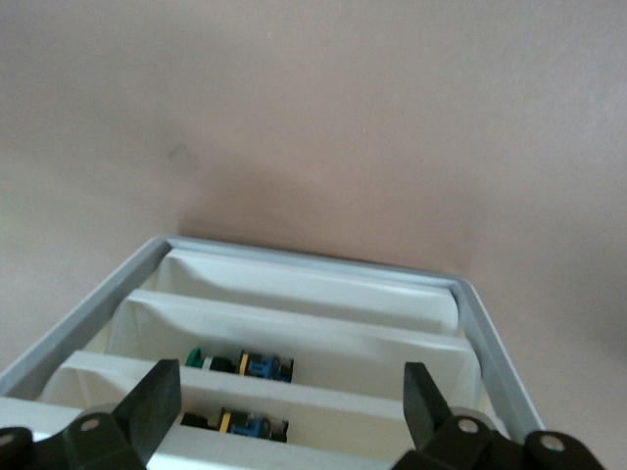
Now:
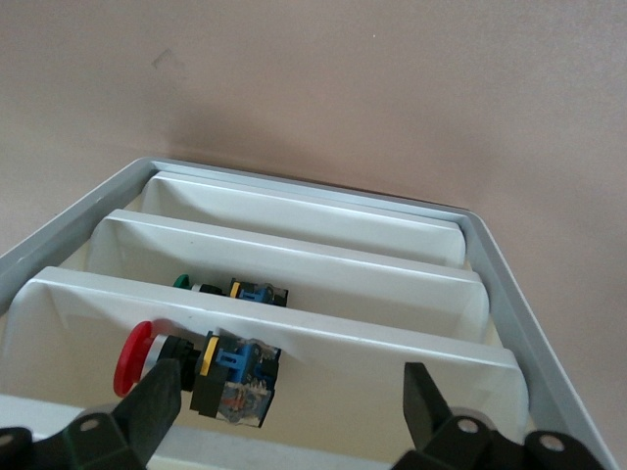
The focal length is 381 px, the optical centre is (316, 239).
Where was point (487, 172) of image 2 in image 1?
[473, 241]
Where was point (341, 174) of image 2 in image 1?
[339, 246]
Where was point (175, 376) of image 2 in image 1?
on the gripper
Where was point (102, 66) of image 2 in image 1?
[123, 159]
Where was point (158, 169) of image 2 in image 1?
[171, 247]
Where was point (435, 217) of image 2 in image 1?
[429, 284]
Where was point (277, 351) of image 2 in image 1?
[285, 424]
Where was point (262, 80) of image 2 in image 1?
[265, 168]
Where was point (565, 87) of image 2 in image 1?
[535, 167]
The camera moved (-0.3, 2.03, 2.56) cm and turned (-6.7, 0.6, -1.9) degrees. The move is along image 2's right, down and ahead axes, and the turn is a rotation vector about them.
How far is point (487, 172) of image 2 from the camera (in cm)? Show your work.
Match in image 1: (473, 241)
Lens distortion: small
With the camera's turn undone = (473, 241) rotated by (6.7, -0.6, 1.9) degrees = (470, 202)
Shift in y = 202 - 172 = 30 px
Pixels from centre = 202 - 239 = -37 px
Depth = (focal length * move down - pixels from centre * move ahead) / shift = (381 * 2.03 - (-37) * 2.56) / 30 = (773.43 - (-94.72)) / 30 = 868.15 / 30 = 28.9 cm
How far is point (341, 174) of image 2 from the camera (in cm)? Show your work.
Match in image 1: (339, 246)
Lens distortion: small
With the camera's turn undone = (339, 246) rotated by (6.7, -0.6, 1.9) degrees = (336, 202)
Shift in y = 202 - 174 = 28 px
Pixels from centre = 202 - 239 = -37 px
Depth = (focal length * move down - pixels from centre * move ahead) / shift = (381 * 2.03 - (-37) * 2.56) / 28 = (773.43 - (-94.72)) / 28 = 868.15 / 28 = 31.0 cm
